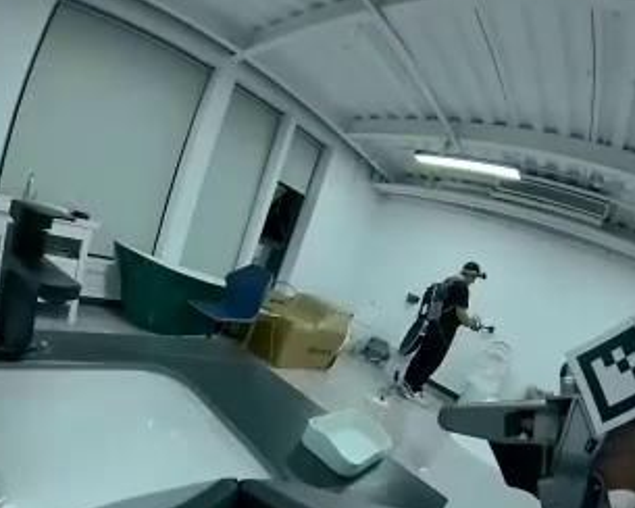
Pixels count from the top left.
Question: distance camera the surface at 436,340
Answer: 331 cm

Question: Estimate the camera's range to the surface at 178,157.
Answer: 294 cm

Question: How far does the camera sit from the surface at 36,196?
Answer: 195 cm

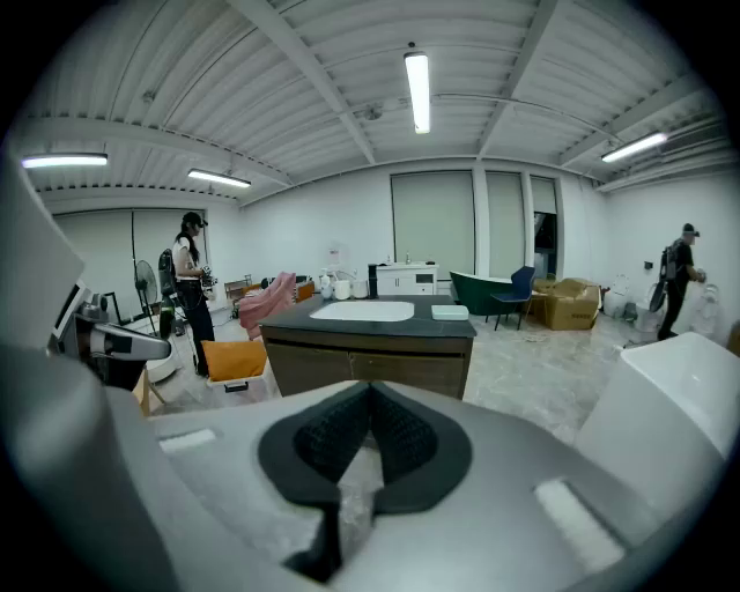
Question: distance camera the surface at 267,341
Answer: 64 cm

Question: Estimate the camera's range to the surface at 313,253.
Answer: 363 cm

Question: How far does the camera sit from the surface at 230,286?
Answer: 376 cm

